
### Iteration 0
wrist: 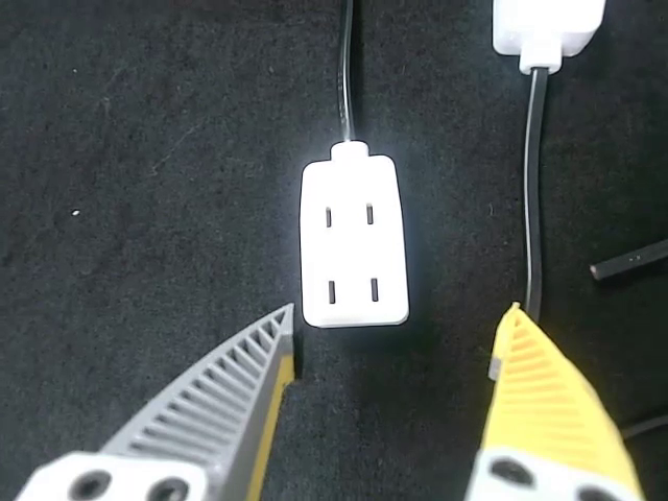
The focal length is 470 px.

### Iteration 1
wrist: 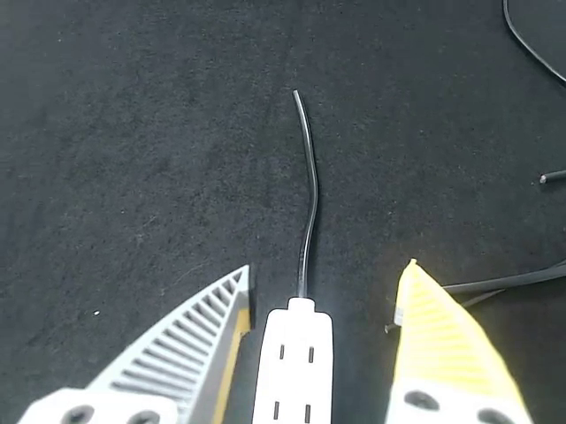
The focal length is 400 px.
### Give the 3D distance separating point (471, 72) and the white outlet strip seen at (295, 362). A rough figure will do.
About 0.20m, straight-line.


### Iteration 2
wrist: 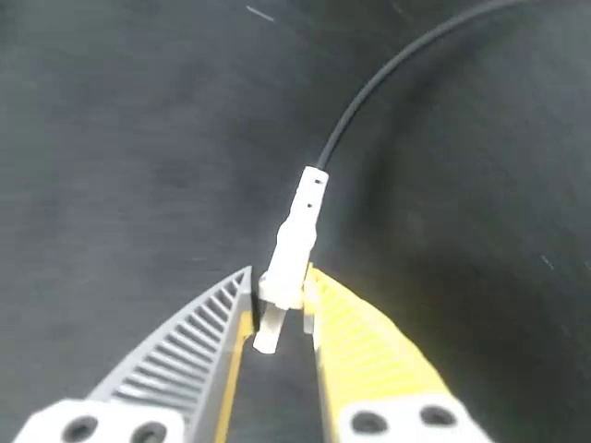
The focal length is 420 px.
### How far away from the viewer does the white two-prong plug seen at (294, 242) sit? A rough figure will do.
The depth is 0.12m.

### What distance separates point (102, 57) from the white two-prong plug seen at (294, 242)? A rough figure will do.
Somewhere around 0.10m.

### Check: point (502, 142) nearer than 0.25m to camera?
yes

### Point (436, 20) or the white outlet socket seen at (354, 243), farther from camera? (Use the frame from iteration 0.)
Point (436, 20) is deeper.

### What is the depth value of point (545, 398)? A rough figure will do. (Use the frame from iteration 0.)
Around 0.09m.

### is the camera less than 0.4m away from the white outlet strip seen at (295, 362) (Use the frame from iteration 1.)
yes

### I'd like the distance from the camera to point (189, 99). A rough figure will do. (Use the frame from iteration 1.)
The depth is 0.25m.

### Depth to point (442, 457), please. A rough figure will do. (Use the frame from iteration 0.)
About 0.14m.

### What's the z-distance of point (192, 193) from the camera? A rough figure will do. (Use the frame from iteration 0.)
Roughly 0.16m.

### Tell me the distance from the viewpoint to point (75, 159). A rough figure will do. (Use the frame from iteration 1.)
It's roughly 0.23m from the lens.

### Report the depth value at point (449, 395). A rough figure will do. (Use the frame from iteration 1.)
About 0.08m from the camera.

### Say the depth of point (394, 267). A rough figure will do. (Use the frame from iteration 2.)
The camera is 0.15m from point (394, 267).

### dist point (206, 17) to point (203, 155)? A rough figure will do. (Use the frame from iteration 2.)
Looks like 0.05m.

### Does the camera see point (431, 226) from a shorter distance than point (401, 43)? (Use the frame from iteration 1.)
yes

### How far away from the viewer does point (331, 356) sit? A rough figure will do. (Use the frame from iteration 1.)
Around 0.16m.

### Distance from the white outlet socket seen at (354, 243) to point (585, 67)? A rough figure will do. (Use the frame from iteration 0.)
That's roughly 0.09m.

